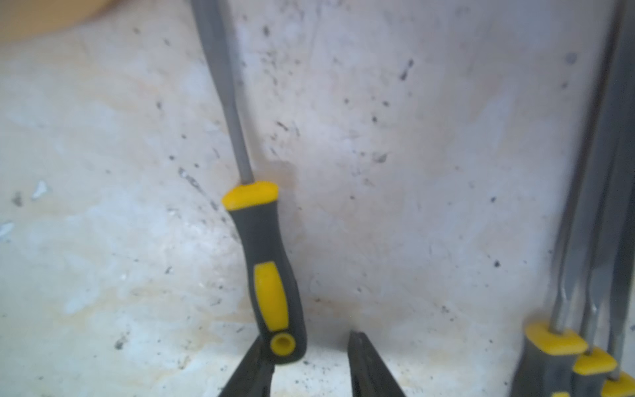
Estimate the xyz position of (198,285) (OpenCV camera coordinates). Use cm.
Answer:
(-4.3, 2.7, 8.4)

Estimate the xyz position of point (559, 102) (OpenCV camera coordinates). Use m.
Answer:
(0.076, -0.030, 0.069)

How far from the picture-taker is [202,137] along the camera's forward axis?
6.8 centimetres

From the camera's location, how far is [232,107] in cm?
6.5

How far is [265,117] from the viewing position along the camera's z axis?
0.067m

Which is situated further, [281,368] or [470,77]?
[281,368]

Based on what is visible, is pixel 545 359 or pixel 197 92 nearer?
pixel 197 92

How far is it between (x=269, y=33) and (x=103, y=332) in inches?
4.70

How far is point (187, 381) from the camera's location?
0.322 ft

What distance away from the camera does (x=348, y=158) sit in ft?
0.236

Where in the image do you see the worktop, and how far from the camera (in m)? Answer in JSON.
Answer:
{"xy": [412, 206], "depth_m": 0.078}

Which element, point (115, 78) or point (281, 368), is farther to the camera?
point (281, 368)

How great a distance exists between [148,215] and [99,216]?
16 millimetres

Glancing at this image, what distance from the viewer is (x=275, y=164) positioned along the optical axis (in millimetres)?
72

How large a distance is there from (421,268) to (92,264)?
0.396 feet

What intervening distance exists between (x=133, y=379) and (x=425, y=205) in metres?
0.139

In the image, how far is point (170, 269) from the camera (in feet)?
0.267

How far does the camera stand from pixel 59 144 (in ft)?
0.221
